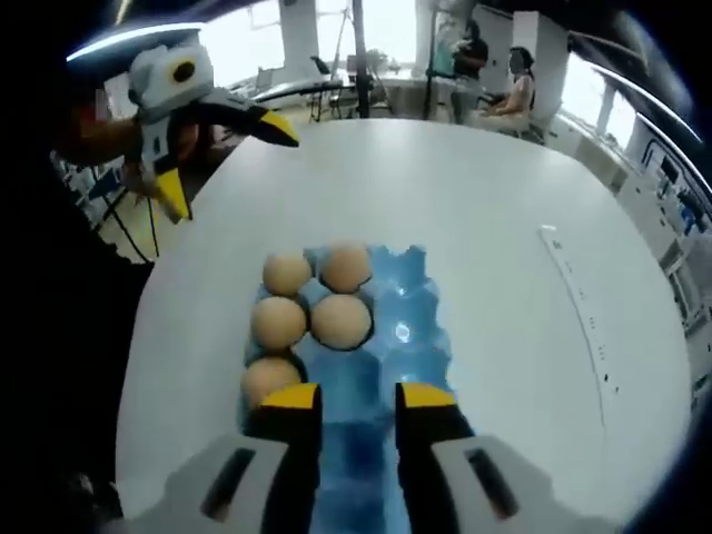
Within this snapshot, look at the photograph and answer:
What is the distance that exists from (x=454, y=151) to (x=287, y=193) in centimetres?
34.5

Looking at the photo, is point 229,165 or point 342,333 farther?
point 229,165

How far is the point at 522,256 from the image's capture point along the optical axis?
239mm

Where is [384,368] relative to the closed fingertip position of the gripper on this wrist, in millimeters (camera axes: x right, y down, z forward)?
(5, 6, 13)

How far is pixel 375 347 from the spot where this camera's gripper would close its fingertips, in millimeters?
20

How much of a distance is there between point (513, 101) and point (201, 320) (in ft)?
7.780

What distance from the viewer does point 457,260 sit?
0.782 ft

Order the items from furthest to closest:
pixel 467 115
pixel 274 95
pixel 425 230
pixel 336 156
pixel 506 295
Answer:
pixel 467 115
pixel 274 95
pixel 336 156
pixel 425 230
pixel 506 295

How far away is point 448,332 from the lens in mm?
191

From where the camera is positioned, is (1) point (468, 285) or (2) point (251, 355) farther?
(1) point (468, 285)

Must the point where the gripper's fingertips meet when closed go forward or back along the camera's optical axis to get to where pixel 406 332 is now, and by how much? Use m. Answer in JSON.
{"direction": "forward", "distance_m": 0.042}

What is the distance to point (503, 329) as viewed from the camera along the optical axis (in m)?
0.187

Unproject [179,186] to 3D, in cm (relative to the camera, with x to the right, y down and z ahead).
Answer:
(-13.4, -6.5, 12.8)

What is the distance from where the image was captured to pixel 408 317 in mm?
177

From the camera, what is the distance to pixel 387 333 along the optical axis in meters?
0.159

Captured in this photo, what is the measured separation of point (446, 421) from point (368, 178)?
0.341 meters

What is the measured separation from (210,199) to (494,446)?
0.466m

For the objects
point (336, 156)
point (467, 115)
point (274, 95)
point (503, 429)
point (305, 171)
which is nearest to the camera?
point (503, 429)

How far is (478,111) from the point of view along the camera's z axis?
1.471 m

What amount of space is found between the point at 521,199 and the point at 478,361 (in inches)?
11.79

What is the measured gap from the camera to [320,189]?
32.7cm

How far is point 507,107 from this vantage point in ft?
4.357

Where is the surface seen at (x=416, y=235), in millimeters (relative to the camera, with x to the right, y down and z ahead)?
(67, -44, 263)

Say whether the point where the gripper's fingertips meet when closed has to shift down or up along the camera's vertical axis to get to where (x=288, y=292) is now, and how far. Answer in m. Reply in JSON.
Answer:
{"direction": "up", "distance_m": 0.041}

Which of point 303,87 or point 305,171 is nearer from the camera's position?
point 305,171

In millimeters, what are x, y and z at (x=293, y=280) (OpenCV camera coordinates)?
(-49, 6, 172)

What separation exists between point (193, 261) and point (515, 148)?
0.763m
